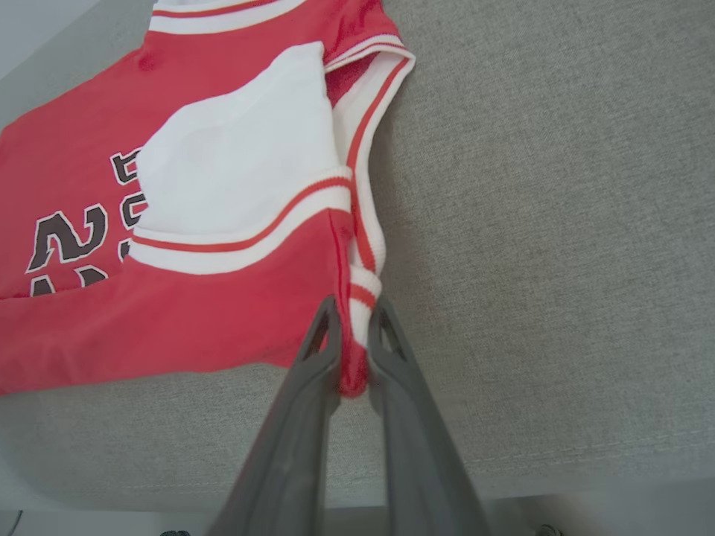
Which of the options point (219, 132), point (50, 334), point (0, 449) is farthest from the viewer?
point (0, 449)

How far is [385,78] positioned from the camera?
0.577 feet

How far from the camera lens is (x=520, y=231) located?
147 millimetres

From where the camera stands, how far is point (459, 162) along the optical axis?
16.2 centimetres

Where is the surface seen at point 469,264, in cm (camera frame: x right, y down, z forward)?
(4.7, -0.1, 15.2)

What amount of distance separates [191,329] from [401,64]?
167mm

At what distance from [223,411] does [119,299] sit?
0.284 feet

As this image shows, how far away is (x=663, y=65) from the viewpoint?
13.9cm

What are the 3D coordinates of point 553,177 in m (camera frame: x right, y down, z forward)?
(0.080, -0.037, 0.147)

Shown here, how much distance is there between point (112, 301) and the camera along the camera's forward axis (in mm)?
211

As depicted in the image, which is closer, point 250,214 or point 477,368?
point 477,368

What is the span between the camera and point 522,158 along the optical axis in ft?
0.50

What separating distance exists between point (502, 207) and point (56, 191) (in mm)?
296

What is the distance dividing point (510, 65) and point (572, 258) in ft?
0.30

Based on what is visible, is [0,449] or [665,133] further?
[0,449]

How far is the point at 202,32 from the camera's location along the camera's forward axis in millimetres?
215

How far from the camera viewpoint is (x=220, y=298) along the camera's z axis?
17.8 cm

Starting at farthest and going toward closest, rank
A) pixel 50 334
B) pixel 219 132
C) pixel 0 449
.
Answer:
1. pixel 0 449
2. pixel 50 334
3. pixel 219 132

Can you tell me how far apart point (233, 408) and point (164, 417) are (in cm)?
4.9

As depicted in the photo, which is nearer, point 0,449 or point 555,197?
point 555,197

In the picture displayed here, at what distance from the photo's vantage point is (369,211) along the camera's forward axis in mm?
143

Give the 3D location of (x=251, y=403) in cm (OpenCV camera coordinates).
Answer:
(-5.4, 7.0, 18.9)

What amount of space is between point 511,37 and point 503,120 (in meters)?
0.04
